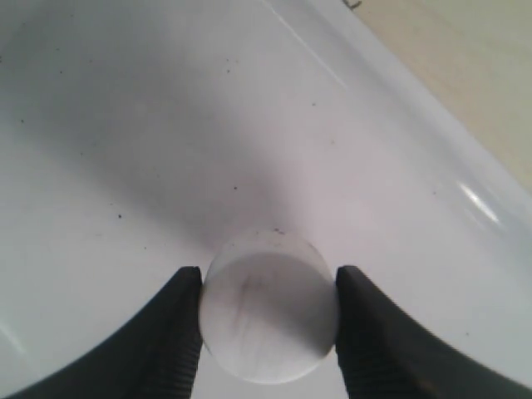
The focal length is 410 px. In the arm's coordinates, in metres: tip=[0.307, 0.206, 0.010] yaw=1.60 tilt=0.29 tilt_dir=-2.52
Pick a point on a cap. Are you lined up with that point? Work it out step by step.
Cap: pixel (268, 319)
Going straight down, the gripper lands at: (270, 298)
Offset right in the image ≈ 0.002 m
Offset up in the image ≈ 0.004 m
Image right, in the arm's axes = (cos(yaw), sin(yaw)) = (cos(1.60), sin(1.60)) = (-0.029, 1.000)
Image up, in the arm's axes = (-sin(yaw), cos(yaw)) = (-1.000, -0.029)
Move = offset right × image right + offset up × image up = 0.002 × (-0.029, 1.000) + 0.004 × (-1.000, -0.029) = (-0.004, 0.002) m
New position = tip + move = (0.307, 0.206) + (-0.004, 0.002) = (0.303, 0.208) m
Distance to move = √((-0.004)² + 0.002²) = 0.004 m
Lined up (within 0.02 m)? 0.004 < 0.02, so yes
